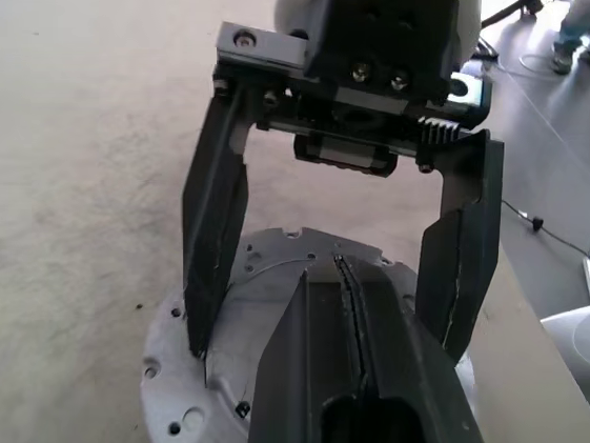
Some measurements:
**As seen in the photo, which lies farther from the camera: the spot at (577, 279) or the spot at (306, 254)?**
the spot at (577, 279)

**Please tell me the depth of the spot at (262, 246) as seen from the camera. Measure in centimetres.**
13.6 cm

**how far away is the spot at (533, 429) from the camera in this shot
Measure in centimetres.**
13.7 cm

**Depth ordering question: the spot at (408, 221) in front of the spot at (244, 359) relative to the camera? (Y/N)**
N

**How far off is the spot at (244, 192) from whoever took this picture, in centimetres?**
12.7 cm

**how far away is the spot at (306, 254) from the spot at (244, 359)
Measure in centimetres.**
4.1 cm

